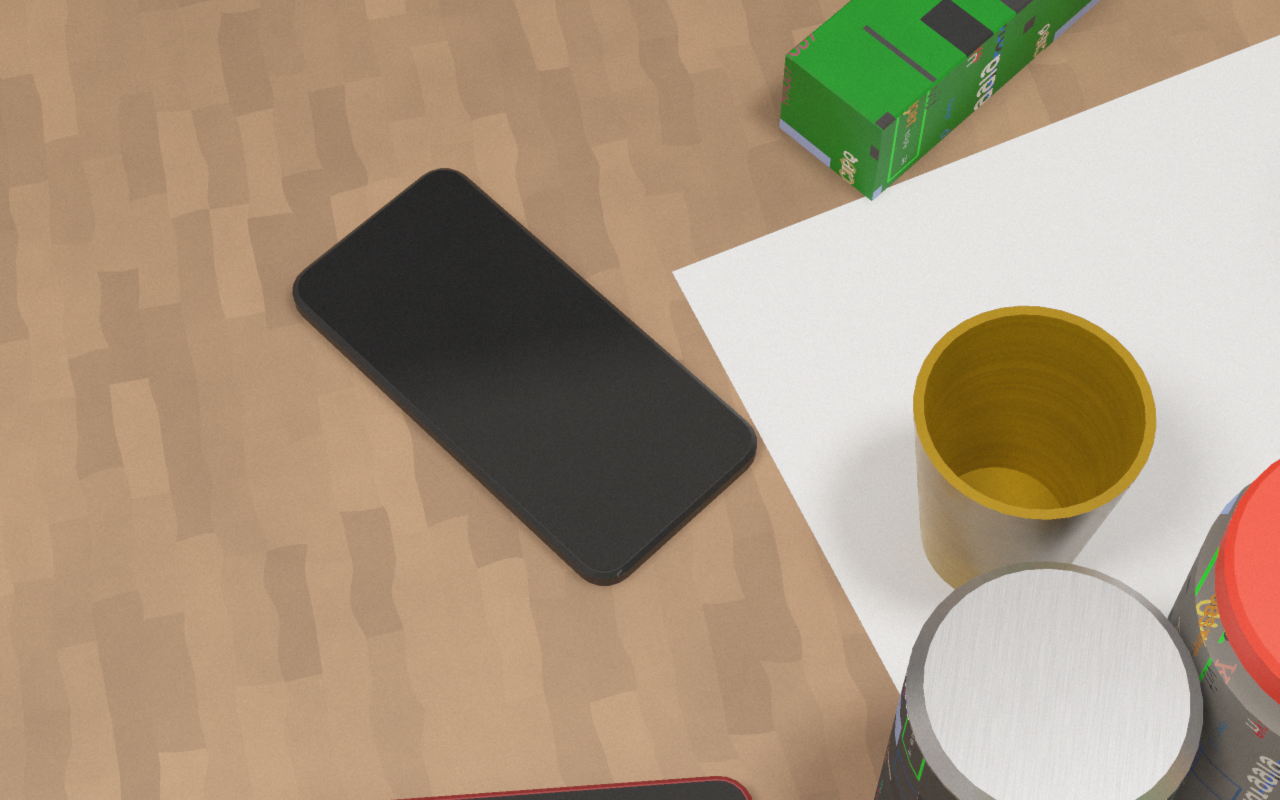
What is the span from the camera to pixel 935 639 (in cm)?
60.2

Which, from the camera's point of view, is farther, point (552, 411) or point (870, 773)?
point (552, 411)

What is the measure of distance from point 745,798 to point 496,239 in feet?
0.671

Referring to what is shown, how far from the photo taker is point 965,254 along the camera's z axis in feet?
2.578

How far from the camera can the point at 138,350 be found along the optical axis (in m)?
0.769

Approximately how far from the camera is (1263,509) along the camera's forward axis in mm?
593

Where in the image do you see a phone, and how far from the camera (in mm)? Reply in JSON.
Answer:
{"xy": [526, 375], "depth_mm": 755}

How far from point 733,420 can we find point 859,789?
12.3 centimetres

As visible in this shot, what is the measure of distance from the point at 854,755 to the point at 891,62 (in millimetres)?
224

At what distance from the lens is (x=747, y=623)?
2.375ft

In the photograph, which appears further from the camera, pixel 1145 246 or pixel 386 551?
pixel 1145 246

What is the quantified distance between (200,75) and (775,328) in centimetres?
21.8

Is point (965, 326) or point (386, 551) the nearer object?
point (965, 326)

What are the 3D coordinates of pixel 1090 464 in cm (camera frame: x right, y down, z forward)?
(13.3, 1.9, 71.1)

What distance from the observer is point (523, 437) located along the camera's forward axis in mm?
745

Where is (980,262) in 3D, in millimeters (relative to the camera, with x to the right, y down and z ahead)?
(111, -45, 784)

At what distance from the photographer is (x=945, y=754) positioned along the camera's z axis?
58.8 cm

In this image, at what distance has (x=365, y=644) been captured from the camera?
0.721 metres
